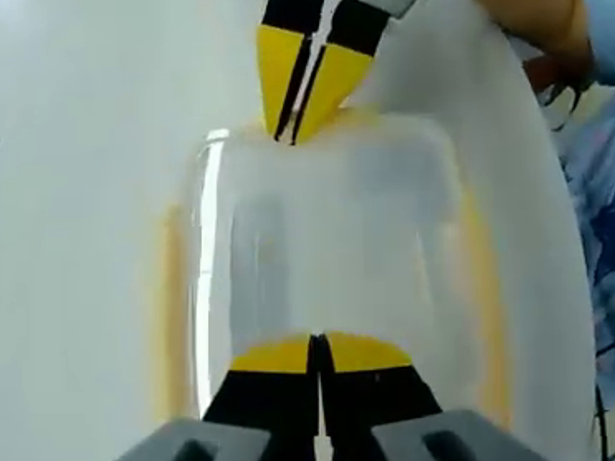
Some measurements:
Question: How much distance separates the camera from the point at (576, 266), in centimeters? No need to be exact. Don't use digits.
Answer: Twenty centimetres.

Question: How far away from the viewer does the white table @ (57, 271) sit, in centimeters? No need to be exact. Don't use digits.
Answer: Twenty-three centimetres.

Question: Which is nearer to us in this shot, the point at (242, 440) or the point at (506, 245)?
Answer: The point at (242, 440).

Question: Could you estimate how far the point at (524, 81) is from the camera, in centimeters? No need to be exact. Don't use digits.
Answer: Twenty-five centimetres.

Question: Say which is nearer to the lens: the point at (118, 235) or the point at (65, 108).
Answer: The point at (118, 235).

